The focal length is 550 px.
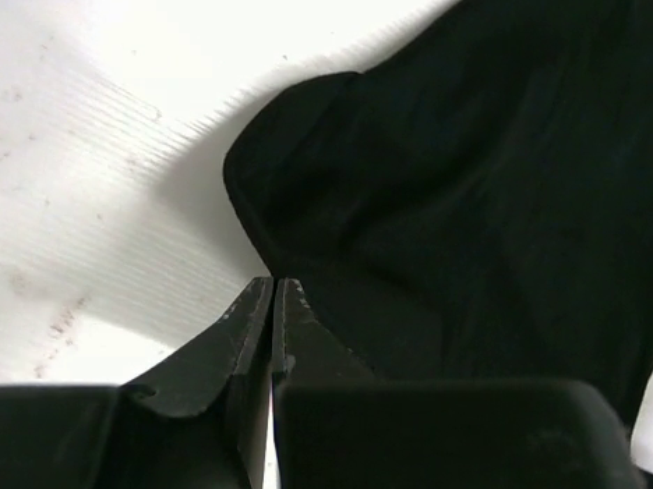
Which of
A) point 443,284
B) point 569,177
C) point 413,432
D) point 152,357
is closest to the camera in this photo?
point 413,432

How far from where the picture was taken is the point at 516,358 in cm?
34.4

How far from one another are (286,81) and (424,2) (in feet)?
0.31

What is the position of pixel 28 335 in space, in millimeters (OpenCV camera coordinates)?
(-112, 34, 197)

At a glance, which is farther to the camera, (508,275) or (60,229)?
(508,275)

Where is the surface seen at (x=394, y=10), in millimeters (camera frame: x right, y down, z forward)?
(34, -117, 270)

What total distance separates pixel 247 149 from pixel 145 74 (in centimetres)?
5.2

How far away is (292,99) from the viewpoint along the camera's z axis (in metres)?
0.24

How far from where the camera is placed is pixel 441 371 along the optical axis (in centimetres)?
30.6

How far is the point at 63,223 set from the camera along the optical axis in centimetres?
19.8

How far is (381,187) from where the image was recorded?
0.27m

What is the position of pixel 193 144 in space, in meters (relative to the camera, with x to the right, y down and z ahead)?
(-0.055, -0.042, 0.222)

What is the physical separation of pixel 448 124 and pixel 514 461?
0.27 m

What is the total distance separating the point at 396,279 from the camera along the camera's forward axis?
0.910 feet

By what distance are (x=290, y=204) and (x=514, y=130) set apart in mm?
152

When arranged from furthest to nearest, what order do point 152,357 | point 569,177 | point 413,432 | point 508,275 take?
point 569,177 → point 508,275 → point 152,357 → point 413,432

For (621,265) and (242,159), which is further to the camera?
(621,265)

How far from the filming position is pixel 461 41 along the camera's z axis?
0.952 feet

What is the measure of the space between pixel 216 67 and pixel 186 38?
1.7 centimetres

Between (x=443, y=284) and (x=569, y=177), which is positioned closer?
(x=443, y=284)

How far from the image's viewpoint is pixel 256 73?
0.765ft

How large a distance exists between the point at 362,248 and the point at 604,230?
21.1 centimetres

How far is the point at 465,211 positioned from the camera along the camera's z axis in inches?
11.85
